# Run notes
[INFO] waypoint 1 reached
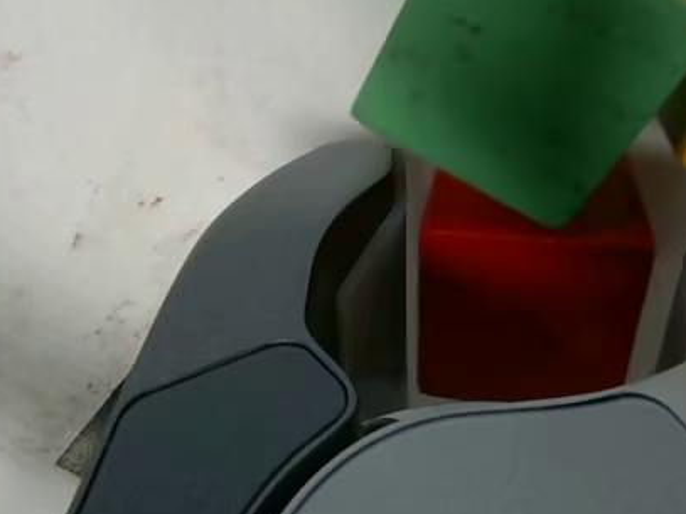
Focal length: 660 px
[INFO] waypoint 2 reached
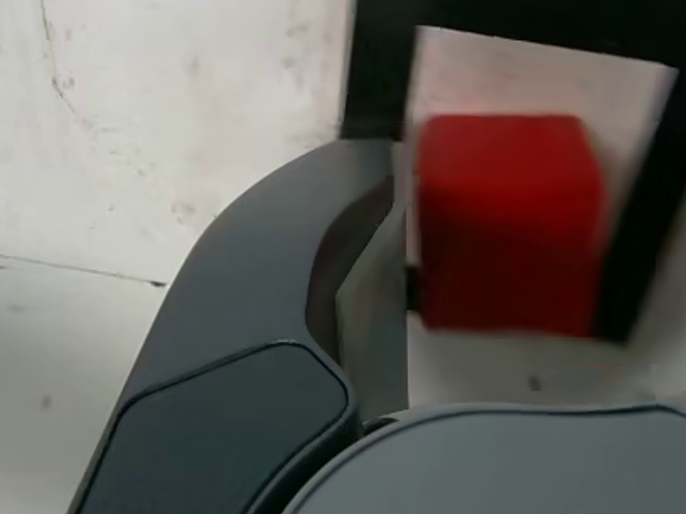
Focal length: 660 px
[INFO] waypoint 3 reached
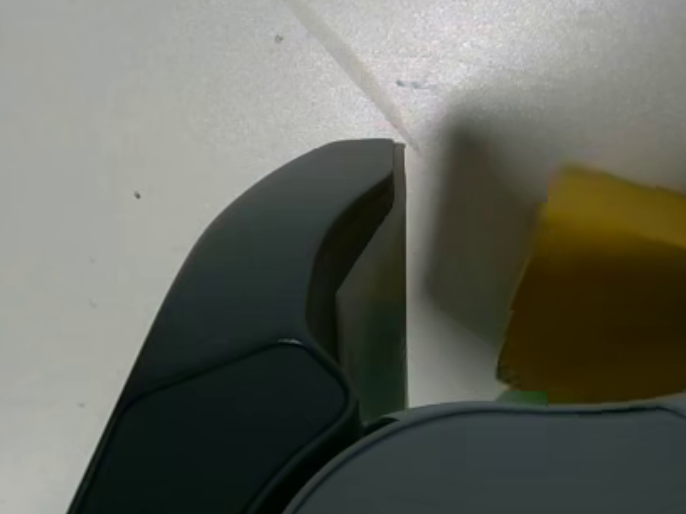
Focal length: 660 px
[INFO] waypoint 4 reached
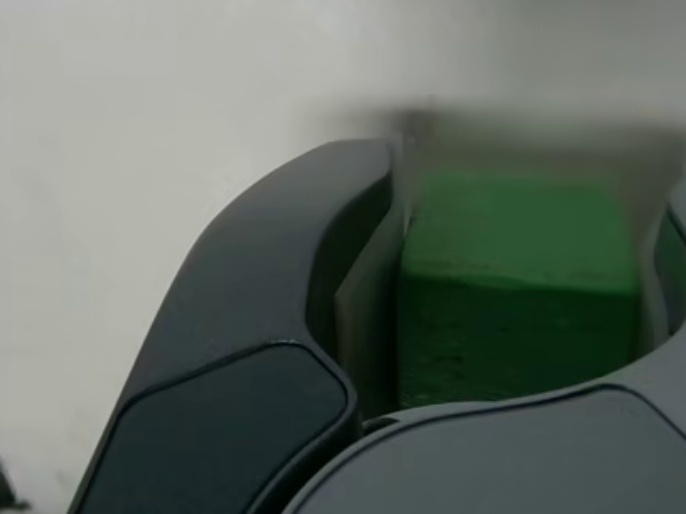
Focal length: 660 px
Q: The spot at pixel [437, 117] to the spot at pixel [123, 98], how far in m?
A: 0.074
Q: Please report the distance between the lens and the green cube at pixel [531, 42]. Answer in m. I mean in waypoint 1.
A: 0.084
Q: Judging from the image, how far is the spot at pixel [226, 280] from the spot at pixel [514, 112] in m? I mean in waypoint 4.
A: 0.085
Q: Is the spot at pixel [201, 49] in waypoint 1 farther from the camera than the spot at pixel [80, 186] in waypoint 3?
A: Nope
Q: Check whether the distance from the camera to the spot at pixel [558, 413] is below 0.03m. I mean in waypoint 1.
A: Nope
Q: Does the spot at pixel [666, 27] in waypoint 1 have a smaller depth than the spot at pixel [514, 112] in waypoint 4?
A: Yep
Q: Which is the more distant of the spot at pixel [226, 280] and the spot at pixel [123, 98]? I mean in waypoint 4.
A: spot at pixel [123, 98]
